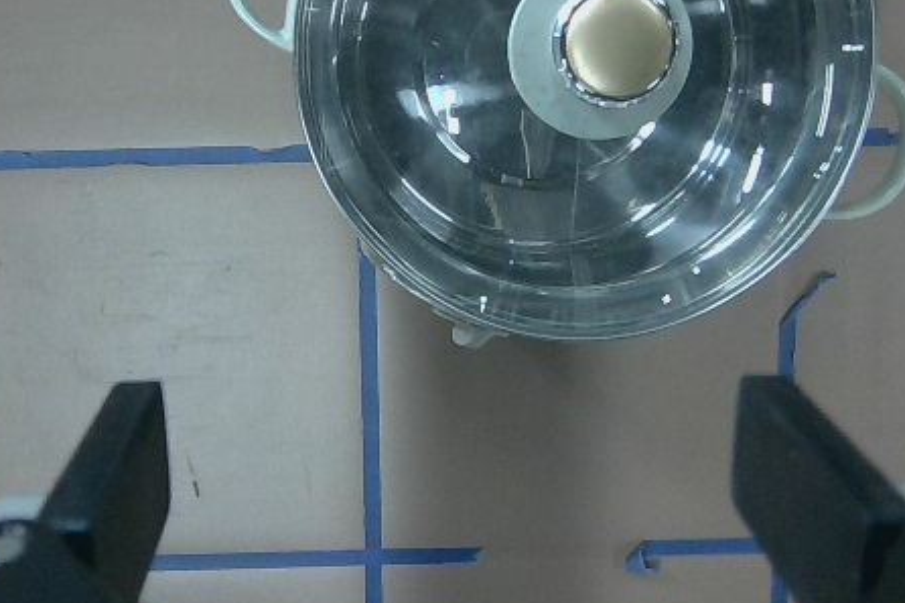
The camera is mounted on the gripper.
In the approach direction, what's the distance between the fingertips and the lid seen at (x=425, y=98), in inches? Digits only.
12.1
